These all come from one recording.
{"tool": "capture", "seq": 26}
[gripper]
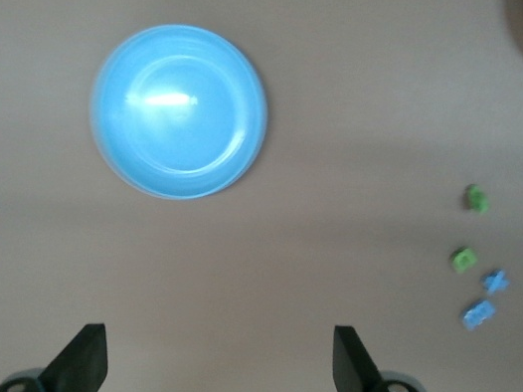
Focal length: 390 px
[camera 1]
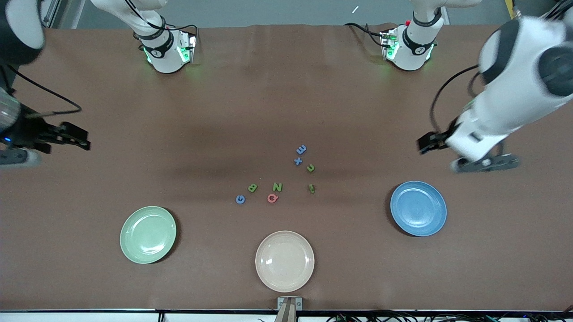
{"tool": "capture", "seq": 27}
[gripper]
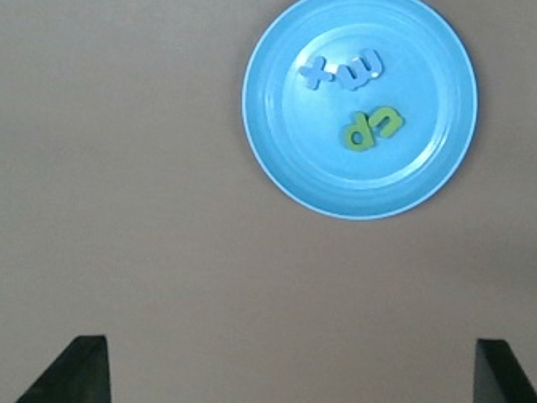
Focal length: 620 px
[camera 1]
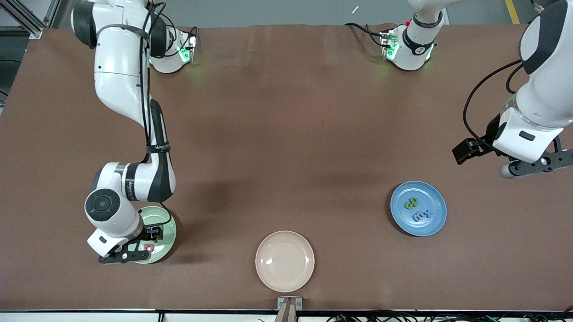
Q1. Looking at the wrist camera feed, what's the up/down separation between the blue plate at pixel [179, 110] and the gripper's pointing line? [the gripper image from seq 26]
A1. Just 5.7 inches up.

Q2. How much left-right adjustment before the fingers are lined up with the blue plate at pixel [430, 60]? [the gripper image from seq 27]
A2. Maybe 3.8 inches right.

